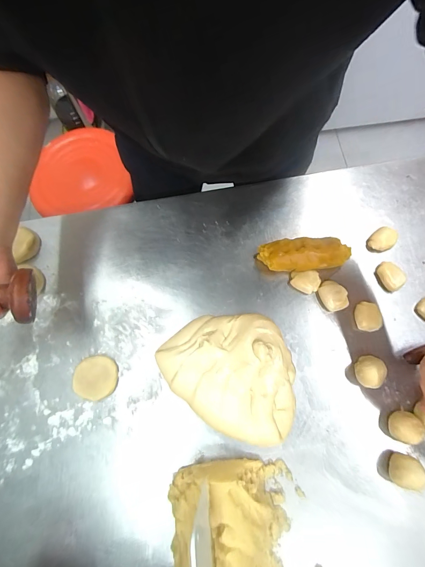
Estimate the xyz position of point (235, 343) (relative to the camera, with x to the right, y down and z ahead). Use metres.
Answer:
(0.034, 0.086, 0.434)

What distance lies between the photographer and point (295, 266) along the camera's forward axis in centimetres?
47.0

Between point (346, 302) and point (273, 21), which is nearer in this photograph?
point (273, 21)

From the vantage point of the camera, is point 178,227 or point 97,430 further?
point 178,227

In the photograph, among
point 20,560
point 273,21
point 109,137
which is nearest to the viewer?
point 273,21

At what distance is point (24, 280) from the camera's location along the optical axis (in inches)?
14.21

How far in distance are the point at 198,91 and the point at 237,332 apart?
12.06 inches

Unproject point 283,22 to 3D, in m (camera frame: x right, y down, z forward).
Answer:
(0.043, -0.159, 0.184)

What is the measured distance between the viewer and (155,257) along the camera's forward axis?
0.518 meters

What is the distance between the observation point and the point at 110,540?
39.6cm

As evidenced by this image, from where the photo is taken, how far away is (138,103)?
9.96 inches

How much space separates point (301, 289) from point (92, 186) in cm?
75.7

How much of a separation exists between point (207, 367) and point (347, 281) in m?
0.268

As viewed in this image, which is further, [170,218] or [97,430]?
[170,218]

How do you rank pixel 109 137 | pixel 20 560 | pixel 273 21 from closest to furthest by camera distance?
pixel 273 21 < pixel 20 560 < pixel 109 137

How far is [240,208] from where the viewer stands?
54.2cm

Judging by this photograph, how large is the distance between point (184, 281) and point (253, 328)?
0.138 m

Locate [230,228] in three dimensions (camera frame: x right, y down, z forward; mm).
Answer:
(32, -96, 529)

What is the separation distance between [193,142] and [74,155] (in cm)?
73.9

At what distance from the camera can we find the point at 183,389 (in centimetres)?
42.2

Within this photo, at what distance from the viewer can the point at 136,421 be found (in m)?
0.436

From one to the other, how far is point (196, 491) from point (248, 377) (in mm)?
150

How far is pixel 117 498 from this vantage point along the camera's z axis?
41.2cm
